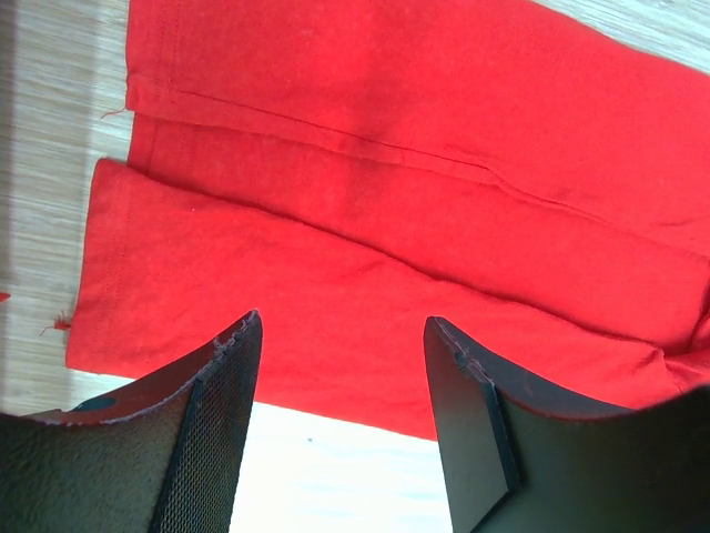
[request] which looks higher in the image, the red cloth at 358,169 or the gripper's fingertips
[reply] the red cloth at 358,169
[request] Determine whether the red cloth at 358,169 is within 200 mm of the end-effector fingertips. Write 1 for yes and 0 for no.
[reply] 1
